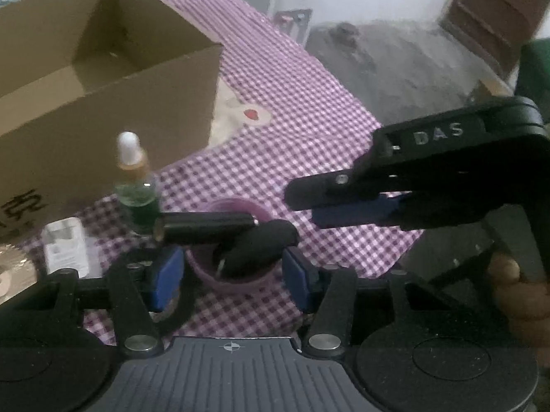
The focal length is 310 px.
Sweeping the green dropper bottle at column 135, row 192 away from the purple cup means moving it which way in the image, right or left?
left
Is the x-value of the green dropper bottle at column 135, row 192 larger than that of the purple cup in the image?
no
